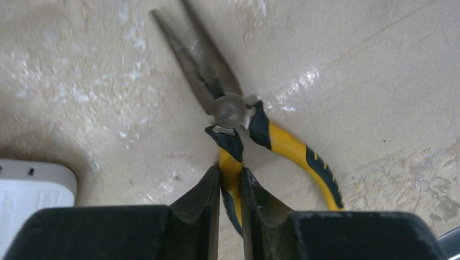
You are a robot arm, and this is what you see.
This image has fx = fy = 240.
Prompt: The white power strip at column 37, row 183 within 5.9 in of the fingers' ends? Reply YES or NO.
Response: YES.

